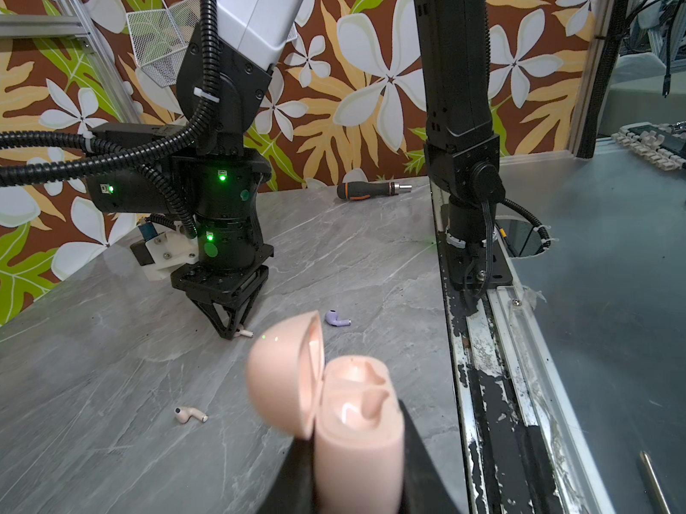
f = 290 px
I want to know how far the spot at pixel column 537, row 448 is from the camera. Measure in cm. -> The camera is 21.8 cm from the spot at pixel column 537, row 448.
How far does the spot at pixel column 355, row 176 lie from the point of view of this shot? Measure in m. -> I'd say 0.730 m.
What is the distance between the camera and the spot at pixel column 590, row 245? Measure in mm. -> Roughly 370 mm.
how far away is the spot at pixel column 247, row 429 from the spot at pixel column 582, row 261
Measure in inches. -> Approximately 16.8 in.
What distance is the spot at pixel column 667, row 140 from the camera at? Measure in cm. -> Looks like 49.5 cm.
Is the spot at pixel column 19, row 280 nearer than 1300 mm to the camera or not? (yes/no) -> yes
